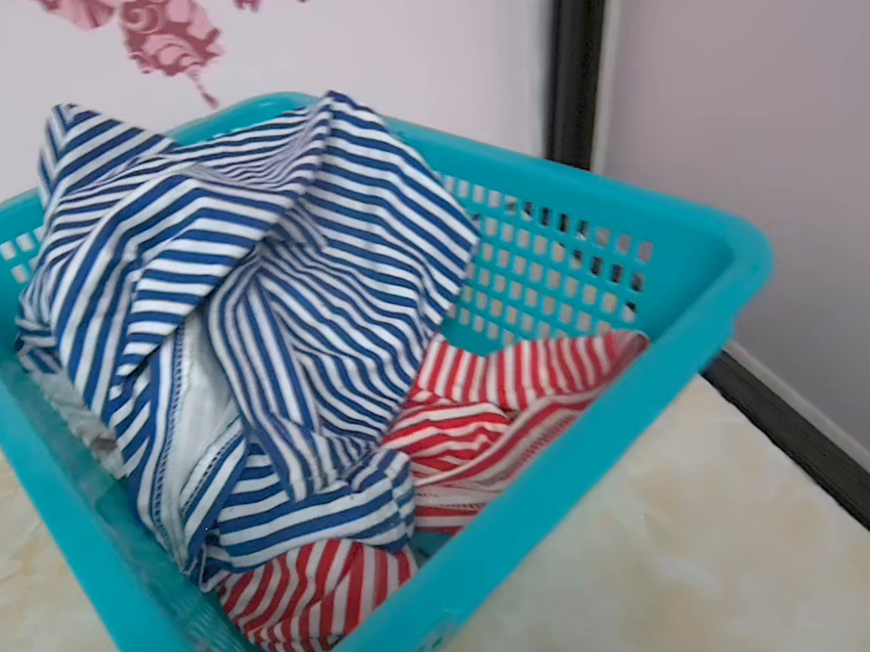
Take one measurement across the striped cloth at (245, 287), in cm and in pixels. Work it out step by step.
True size: about 23.3 cm
Opposite edges: (204, 584), (269, 119)
Size in the image = sqrt((269 - 204)^2 + (584 - 119)^2) = 470 px
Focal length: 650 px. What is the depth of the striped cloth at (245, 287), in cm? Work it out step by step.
Depth = focal length * true size / size in the image = 650 * 23.3 / 470 = 32.2 cm
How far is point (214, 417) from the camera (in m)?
0.269
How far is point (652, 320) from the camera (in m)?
0.291
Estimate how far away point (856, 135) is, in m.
0.307
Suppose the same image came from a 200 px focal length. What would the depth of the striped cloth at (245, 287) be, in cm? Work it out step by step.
Depth = focal length * true size / size in the image = 200 * 23.3 / 470 = 9.9 cm
